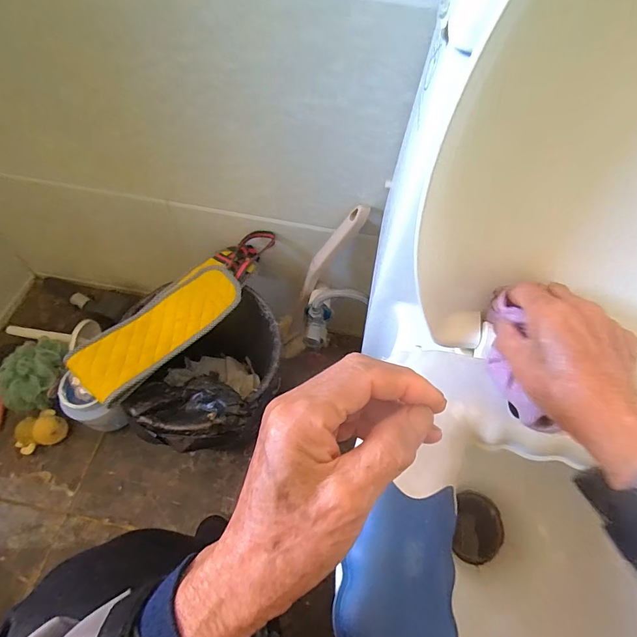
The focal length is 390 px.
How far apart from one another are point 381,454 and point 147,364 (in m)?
0.434

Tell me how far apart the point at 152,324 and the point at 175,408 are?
127 mm

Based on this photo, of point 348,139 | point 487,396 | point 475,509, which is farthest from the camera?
point 475,509

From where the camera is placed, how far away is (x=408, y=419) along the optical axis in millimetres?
198

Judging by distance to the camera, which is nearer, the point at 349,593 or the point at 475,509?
the point at 349,593

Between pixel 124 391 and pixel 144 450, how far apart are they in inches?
11.13

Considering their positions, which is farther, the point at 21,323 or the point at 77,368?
the point at 21,323

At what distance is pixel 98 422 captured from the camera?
0.685 metres

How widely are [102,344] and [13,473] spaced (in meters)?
0.391

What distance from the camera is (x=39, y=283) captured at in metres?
0.896

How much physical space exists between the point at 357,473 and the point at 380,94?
1.262 feet

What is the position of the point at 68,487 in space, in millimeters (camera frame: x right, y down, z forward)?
(-441, 298, 686)

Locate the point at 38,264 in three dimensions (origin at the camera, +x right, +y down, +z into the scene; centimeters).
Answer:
(-63.6, -12.4, 88.5)

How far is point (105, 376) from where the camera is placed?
50.5cm

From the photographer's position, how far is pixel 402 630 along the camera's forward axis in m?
0.279

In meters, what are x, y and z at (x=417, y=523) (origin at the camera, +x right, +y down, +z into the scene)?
(0.079, 0.164, 0.310)

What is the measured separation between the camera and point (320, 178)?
535 millimetres

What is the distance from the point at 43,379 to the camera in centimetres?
71.0

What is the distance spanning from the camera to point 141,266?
32.73 inches

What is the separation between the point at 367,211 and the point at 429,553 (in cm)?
40.6

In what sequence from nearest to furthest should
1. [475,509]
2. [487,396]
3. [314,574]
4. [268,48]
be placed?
[314,574] → [487,396] → [268,48] → [475,509]

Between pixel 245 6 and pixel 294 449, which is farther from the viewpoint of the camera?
pixel 245 6

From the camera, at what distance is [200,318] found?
0.577 meters
